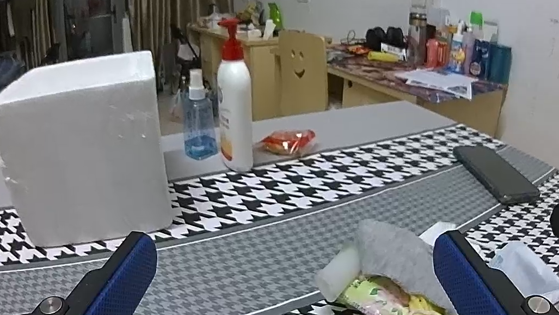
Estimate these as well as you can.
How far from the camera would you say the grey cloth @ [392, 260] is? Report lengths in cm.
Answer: 23.5 cm
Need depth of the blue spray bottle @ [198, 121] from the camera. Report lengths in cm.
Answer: 46.3 cm
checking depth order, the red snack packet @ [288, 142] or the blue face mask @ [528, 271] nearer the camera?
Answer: the blue face mask
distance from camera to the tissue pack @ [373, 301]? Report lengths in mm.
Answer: 212 mm
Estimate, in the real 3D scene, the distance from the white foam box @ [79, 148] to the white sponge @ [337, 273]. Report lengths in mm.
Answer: 240 mm
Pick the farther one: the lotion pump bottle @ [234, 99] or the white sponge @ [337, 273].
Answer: the lotion pump bottle
